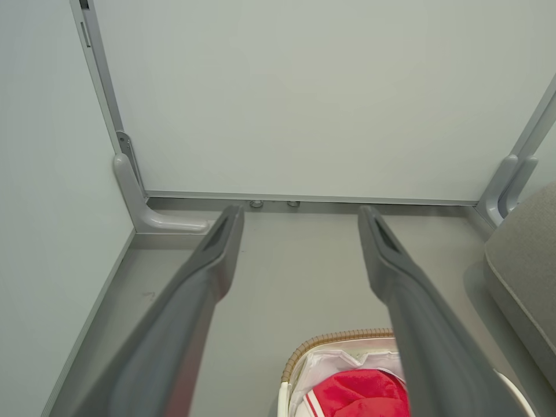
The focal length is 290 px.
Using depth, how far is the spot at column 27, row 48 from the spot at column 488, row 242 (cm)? Straight line: 82.6 centimetres.
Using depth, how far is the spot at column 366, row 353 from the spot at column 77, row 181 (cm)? Straight line: 49.5 centimetres.
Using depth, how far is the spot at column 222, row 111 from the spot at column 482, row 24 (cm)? Straight line: 54.9 centimetres.
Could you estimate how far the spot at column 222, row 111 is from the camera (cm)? Estimated at 59.6 centimetres.
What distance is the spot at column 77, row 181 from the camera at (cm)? 41.5 centimetres or so.
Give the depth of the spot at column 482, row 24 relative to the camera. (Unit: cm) 50.2 centimetres or so.
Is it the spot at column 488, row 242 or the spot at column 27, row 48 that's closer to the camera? The spot at column 27, row 48, by the look of it.
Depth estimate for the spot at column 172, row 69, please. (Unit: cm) Roughly 53.8 centimetres from the viewpoint.
